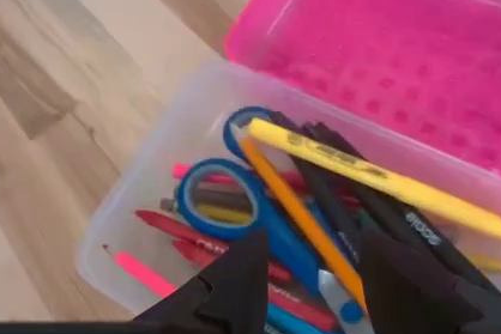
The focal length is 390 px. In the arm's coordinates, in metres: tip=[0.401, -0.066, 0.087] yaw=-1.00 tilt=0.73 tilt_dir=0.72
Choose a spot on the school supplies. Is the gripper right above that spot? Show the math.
School supplies: at (308, 220)
Where the gripper would land: (323, 275)
Gap right in the picture ≈ -0.006 m
Gap up in the picture ≈ 0.024 m
Picture right, in the arm's axes = (cos(yaw), sin(yaw)) = (cos(-1.00), sin(-1.00)) = (0.540, -0.841)
Picture up, in the arm's axes = (-sin(yaw), cos(yaw)) = (0.841, 0.540)
Move = gap right * picture right + gap up * picture up = -0.006 * (0.540, -0.841) + 0.024 * (0.841, 0.540) = (0.017, 0.018) m
Target = tip + move = (0.401, -0.066) + (0.017, 0.018) = (0.418, -0.048) m
Length of the move = sqrt(0.017^2 + 0.018^2) = 0.025 m
Lined up (within 0.02 m)? 0.025 >= 0.02, so no
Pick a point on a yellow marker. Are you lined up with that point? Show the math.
Yellow marker: at (374, 174)
Where the gripper would land: (323, 275)
Gap right in the picture ≈ 0.025 m
Gap up in the picture ≈ 0.042 m
Picture right, in the arm's axes = (cos(yaw), sin(yaw)) = (cos(-1.00), sin(-1.00)) = (0.540, -0.841)
Picture up, in the arm's axes = (-sin(yaw), cos(yaw)) = (0.841, 0.540)
Move = gap right * picture right + gap up * picture up = 0.025 * (0.540, -0.841) + 0.042 * (0.841, 0.540) = (0.049, 0.002) m
Target = tip + move = (0.401, -0.066) + (0.049, 0.002) = (0.450, -0.064) m
Length of the move = sqrt(0.049^2 + 0.002^2) = 0.049 m
Lined up (within 0.02 m)? 0.049 >= 0.02, so no
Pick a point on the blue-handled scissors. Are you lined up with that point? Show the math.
Blue-handled scissors: at (217, 186)
Where the gripper would land: (323, 275)
Gap right in the picture ≈ -0.055 m
Gap up in the picture ≈ 0.048 m
Picture right, in the arm's axes = (cos(yaw), sin(yaw)) = (cos(-1.00), sin(-1.00)) = (0.540, -0.841)
Picture up, in the arm's axes = (-sin(yaw), cos(yaw)) = (0.841, 0.540)
Move = gap right * picture right + gap up * picture up = -0.055 * (0.540, -0.841) + 0.048 * (0.841, 0.540) = (0.011, 0.072) m
Target = tip + move = (0.401, -0.066) + (0.011, 0.072) = (0.412, 0.006) m
Length of the move = sqrt(0.011^2 + 0.072^2) = 0.073 m
Lined up (within 0.02 m)? 0.073 >= 0.02, so no
